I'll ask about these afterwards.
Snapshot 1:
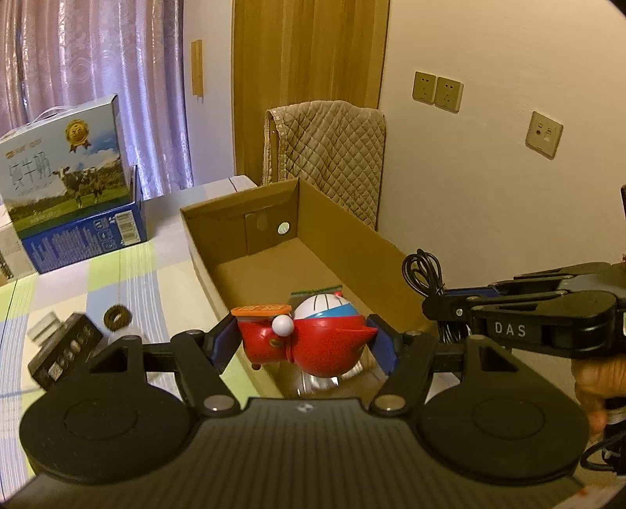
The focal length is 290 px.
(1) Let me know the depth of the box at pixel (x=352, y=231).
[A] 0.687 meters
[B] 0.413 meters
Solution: B
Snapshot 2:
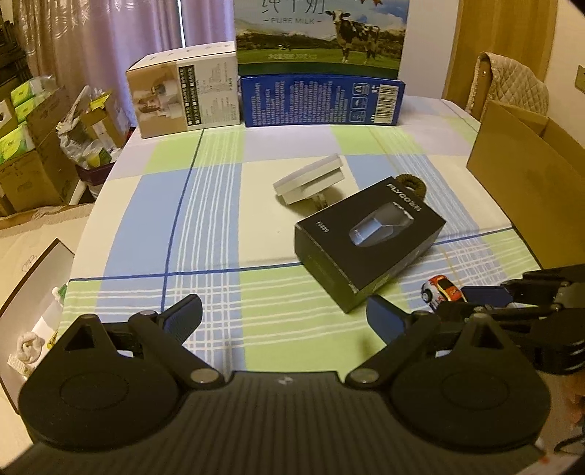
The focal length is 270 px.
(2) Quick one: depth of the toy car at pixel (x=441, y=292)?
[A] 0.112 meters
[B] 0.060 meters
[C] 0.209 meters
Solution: C
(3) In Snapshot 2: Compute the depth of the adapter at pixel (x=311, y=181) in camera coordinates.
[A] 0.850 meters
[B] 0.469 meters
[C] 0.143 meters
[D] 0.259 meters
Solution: D
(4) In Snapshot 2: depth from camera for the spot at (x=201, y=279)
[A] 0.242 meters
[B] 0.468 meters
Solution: A
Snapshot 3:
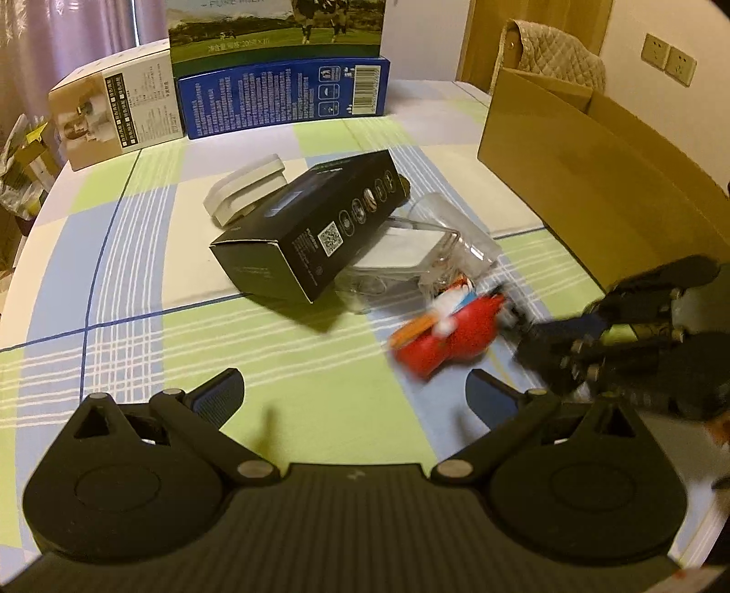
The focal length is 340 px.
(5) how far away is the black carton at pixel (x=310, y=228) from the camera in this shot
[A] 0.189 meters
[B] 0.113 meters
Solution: A
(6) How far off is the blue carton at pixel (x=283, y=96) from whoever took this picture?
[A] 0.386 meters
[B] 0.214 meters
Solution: A
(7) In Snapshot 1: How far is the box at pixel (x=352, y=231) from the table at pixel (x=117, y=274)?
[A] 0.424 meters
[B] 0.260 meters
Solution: A
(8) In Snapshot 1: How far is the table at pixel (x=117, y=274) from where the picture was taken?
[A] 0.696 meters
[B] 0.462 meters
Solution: B
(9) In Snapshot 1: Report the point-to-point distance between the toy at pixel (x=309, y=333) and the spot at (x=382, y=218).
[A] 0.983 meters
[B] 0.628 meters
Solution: A
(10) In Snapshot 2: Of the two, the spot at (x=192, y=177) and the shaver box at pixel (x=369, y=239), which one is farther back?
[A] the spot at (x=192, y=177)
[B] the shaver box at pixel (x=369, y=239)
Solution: A
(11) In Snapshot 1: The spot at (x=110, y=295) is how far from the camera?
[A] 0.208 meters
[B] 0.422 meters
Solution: B
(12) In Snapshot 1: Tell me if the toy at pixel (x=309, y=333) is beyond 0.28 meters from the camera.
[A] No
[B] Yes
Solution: A
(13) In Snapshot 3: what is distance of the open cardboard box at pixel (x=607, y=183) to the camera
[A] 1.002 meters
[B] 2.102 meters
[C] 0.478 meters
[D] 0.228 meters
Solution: D
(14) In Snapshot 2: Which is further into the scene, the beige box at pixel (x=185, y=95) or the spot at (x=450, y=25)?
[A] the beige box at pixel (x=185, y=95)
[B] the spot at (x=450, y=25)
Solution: B
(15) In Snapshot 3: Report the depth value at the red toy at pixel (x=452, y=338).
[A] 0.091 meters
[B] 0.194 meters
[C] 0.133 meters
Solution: B
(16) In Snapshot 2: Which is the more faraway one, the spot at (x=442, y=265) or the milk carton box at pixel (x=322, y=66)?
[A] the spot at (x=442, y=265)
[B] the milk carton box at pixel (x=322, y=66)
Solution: B
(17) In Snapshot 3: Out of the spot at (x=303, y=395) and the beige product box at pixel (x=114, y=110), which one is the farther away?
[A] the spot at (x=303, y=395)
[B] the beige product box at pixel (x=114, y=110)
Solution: B
